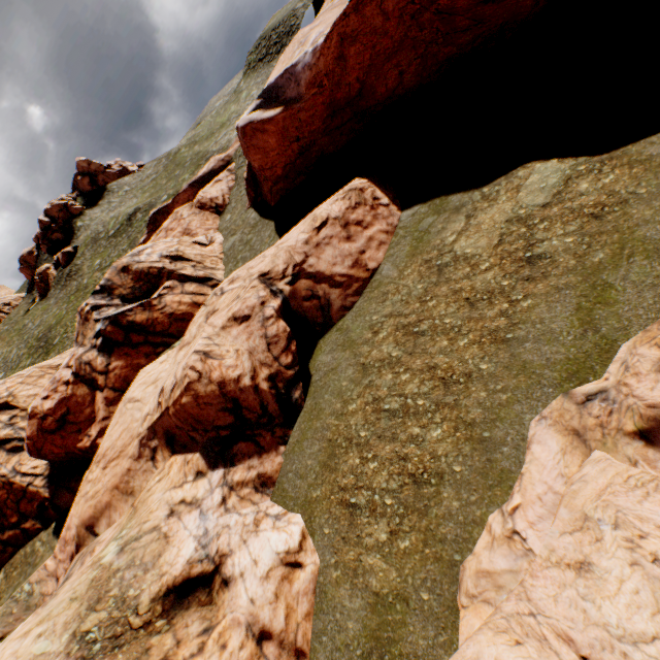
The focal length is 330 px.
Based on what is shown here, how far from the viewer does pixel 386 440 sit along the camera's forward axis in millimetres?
10281

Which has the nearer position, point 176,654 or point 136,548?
point 176,654

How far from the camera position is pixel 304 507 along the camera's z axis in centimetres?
1059

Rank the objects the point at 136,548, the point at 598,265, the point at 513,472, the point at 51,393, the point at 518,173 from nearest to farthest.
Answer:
the point at 513,472 → the point at 598,265 → the point at 136,548 → the point at 518,173 → the point at 51,393

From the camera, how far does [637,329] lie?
7973 mm

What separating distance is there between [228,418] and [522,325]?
10.5 metres

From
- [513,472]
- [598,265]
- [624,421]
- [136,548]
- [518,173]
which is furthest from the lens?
[518,173]

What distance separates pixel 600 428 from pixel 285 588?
8857 mm

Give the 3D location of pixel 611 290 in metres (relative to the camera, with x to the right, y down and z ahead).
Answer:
(7.44, -1.05, 8.74)

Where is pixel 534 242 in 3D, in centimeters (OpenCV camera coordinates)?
(668, -284, 1077)

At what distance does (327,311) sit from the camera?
14.7 metres

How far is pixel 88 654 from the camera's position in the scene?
7801mm

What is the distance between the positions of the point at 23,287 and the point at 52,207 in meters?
26.5

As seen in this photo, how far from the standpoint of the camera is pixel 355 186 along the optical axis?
53.9 feet

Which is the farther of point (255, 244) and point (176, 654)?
point (255, 244)

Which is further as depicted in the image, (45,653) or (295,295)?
(295,295)

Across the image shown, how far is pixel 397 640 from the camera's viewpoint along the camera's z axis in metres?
7.69

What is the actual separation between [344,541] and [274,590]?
2321 millimetres

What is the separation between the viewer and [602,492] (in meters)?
5.82

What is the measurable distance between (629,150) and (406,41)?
1294 cm

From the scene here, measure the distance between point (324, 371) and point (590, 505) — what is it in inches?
354

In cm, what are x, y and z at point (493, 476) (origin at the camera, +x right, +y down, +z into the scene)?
(407, 366, 821)

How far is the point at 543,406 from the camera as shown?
8336 mm
